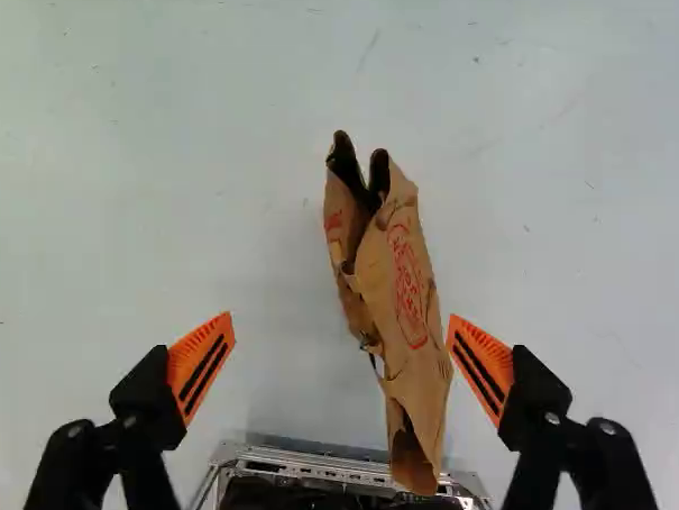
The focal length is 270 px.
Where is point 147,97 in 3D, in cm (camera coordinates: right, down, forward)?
(-41.1, -33.7, 58.1)

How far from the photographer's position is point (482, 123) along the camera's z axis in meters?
0.55

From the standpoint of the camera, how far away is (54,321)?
638mm

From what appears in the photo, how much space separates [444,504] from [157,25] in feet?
3.74

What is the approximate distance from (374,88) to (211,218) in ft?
1.45

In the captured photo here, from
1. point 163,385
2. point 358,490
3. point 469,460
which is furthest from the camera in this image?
point 469,460

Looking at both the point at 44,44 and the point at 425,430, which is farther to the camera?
the point at 44,44

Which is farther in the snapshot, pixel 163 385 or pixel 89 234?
pixel 89 234

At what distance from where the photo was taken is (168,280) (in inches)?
24.45

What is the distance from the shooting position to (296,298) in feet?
1.98

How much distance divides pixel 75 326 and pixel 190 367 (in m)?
0.77

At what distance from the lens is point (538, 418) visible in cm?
10.4

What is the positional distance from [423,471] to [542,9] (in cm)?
83.1

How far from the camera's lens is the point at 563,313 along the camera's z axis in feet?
1.87

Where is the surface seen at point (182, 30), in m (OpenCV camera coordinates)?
(-0.326, -0.463, 0.562)

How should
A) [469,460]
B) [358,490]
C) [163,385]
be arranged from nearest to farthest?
1. [163,385]
2. [358,490]
3. [469,460]

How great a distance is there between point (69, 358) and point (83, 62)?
2.253 ft

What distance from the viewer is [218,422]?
0.62 m

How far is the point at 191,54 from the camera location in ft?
1.86

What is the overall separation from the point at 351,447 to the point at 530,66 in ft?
2.96

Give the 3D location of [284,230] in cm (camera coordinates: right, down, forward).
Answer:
(-12.3, -5.3, 59.1)

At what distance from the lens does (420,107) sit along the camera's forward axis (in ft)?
1.81

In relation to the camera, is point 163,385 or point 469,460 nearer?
point 163,385
